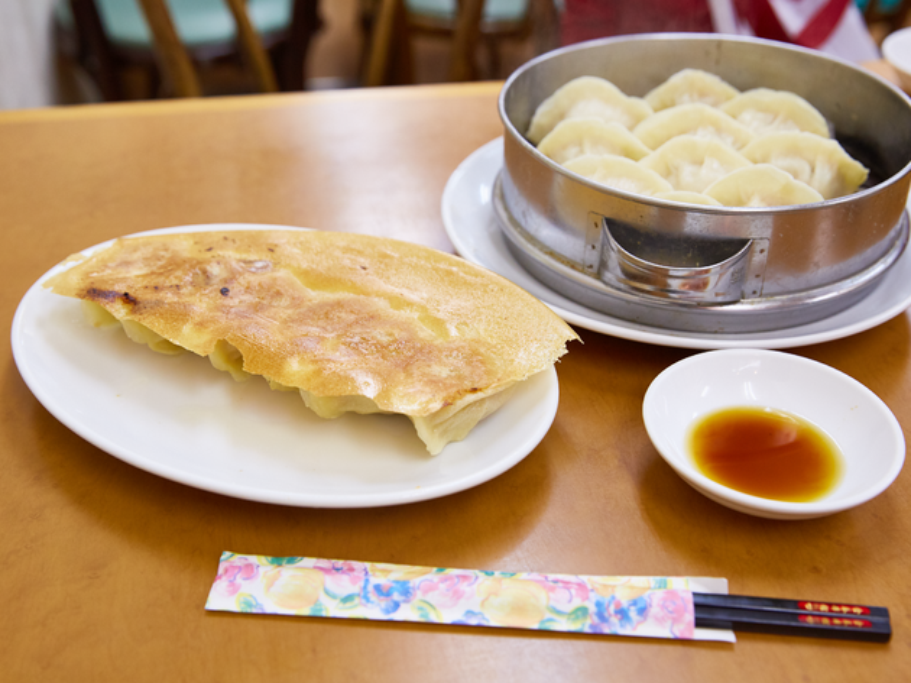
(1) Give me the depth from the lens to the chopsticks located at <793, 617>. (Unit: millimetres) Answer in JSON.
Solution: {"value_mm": 389}
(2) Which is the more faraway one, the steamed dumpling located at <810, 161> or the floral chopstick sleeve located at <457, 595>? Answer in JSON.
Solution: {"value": "steamed dumpling"}
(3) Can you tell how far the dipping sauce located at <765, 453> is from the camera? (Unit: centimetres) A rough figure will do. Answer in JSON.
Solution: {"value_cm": 44}
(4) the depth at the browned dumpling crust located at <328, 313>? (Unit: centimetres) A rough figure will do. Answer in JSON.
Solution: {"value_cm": 45}
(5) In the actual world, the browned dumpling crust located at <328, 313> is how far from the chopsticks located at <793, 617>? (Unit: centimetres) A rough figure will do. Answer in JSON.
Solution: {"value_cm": 20}
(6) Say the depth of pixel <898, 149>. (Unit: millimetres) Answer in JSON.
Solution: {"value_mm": 566}
